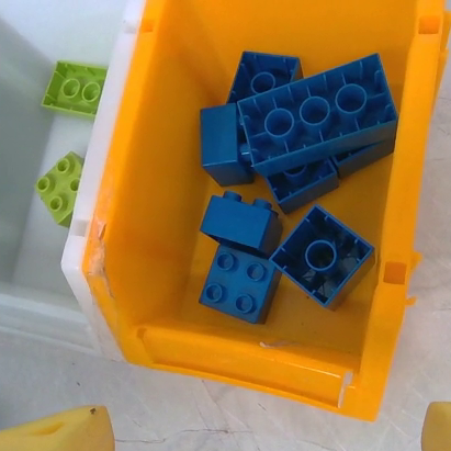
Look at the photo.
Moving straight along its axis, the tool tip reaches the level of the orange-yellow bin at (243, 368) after 3.0in.
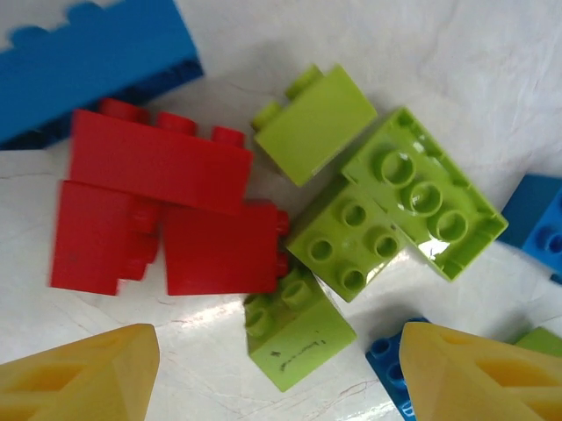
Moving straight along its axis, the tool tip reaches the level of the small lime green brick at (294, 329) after 0.6in.
